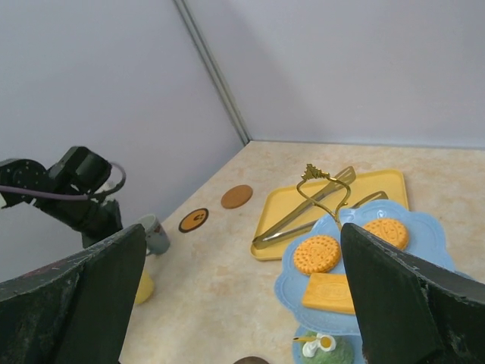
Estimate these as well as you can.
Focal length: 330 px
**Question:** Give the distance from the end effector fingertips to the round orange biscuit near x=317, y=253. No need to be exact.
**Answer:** 19 centimeters

